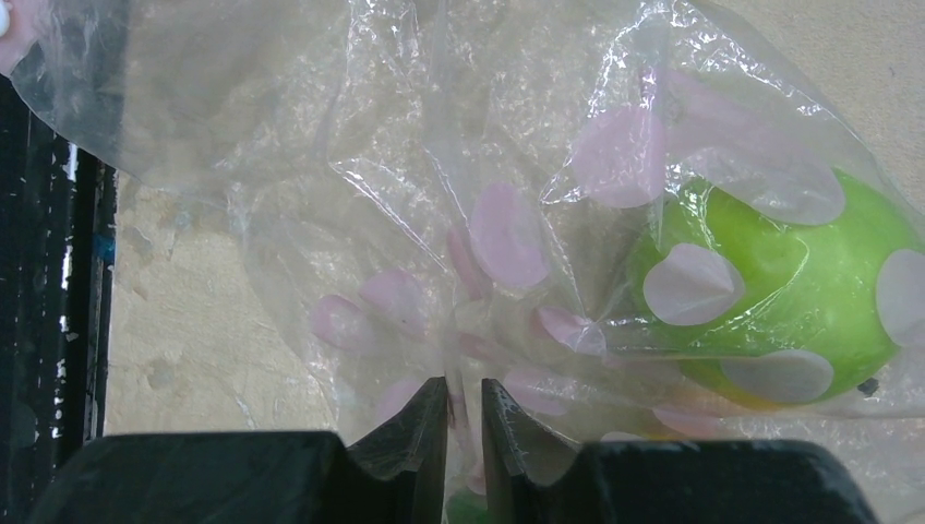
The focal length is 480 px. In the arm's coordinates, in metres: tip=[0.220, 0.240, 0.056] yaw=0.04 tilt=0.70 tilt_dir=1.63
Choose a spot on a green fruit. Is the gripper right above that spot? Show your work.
Green fruit: at (807, 266)
Going straight down, the gripper lands at: (466, 351)
Gap right in the image: about 0.086 m
Gap up in the image: about 0.037 m
Image right, in the arm's axes = (cos(yaw), sin(yaw)) = (cos(0.04), sin(0.04)) = (0.999, 0.040)
Image up, in the arm's axes = (-sin(yaw), cos(yaw)) = (-0.040, 0.999)
Move = gap right * image right + gap up * image up = 0.086 * (0.999, 0.040) + 0.037 * (-0.040, 0.999) = (0.084, 0.040) m
New position = tip + move = (0.220, 0.240) + (0.084, 0.040) = (0.304, 0.280) m
Length of the move = sqrt(0.084^2 + 0.040^2) = 0.093 m
Lined up (within 0.02 m)? 0.093 >= 0.02, so no
